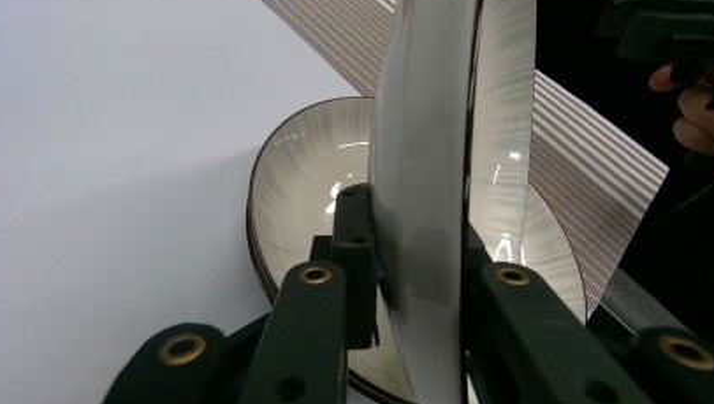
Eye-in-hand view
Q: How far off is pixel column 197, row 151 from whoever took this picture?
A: Around 219 mm.
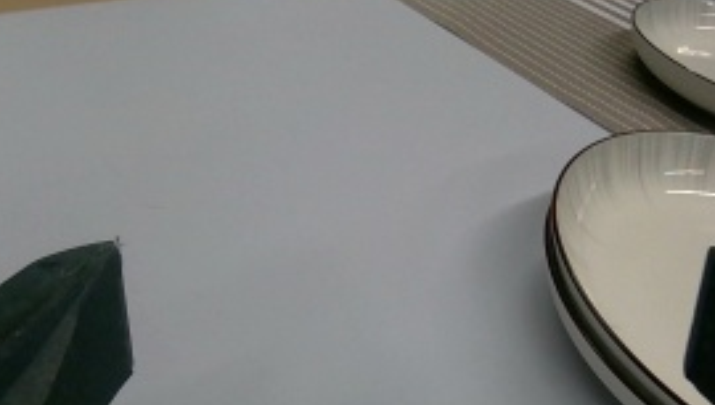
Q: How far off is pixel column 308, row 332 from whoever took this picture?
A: Around 208 mm.
